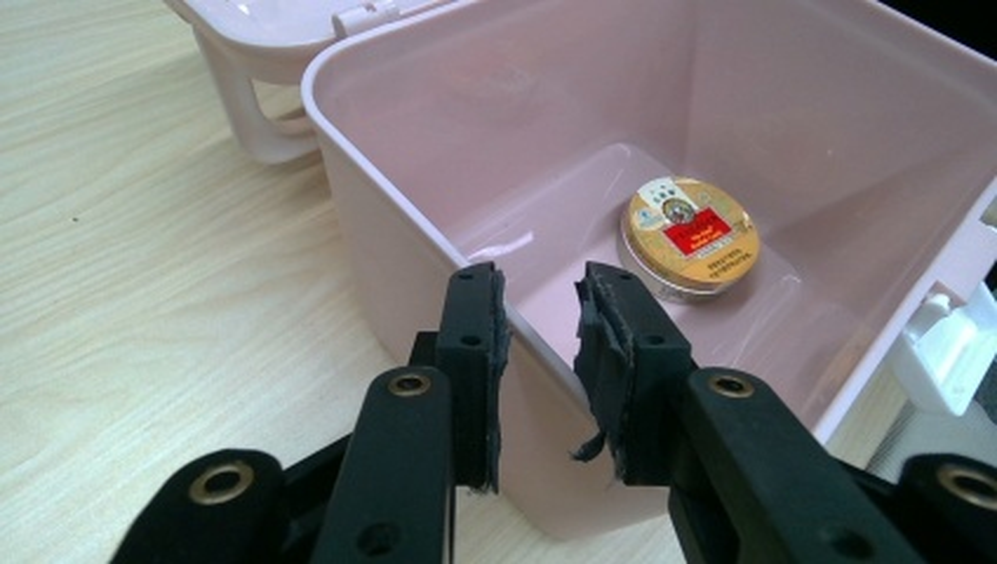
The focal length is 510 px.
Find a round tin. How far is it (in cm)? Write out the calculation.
Location: (690, 245)
Opposite edges: (636, 193), (733, 282)
Span in pixels = √((733 - 636)² + (282 - 193)²) = 132 px
Actual span ≈ 6.6 cm
Distance = focal length × actual span / span in pixels = 510 × 6.6 / 132 = 25.5 cm
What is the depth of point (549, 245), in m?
0.278
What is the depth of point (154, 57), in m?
0.322
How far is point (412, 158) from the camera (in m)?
0.211
